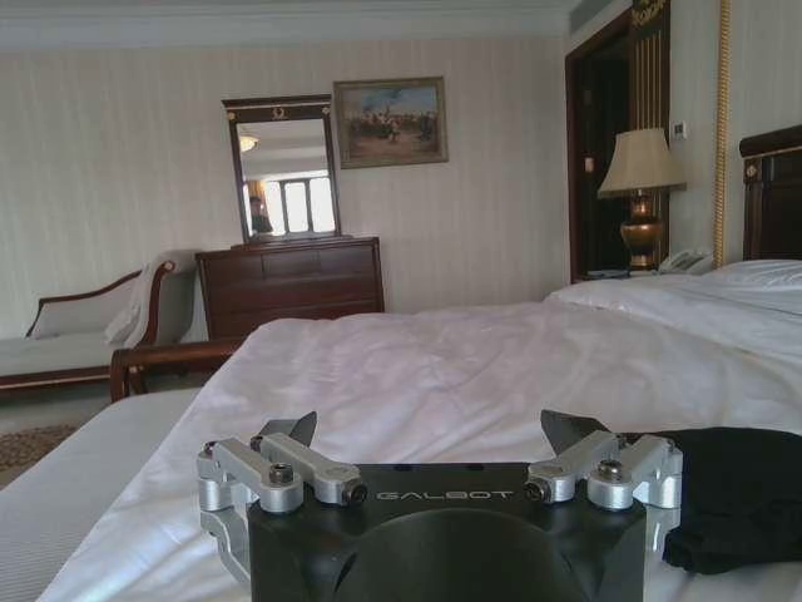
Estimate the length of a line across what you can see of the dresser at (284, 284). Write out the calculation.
True span ≈ 113.8 cm
Edges: (204, 297), (379, 269)
Span in the image = √((379 - 204)² + (297 - 269)²) = 177 px
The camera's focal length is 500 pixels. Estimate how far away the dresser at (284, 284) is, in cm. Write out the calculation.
Distance from the camera = focal length · true span / span in the image = 500 · 113.8 / 177 = 321.5 cm
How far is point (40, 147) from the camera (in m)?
3.299
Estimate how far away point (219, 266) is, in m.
3.135
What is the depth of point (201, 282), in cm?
318.1
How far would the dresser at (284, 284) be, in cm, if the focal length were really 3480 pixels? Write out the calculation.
Distance from the camera = focal length · true span / span in the image = 3480 · 113.8 / 177 = 2237.4 cm
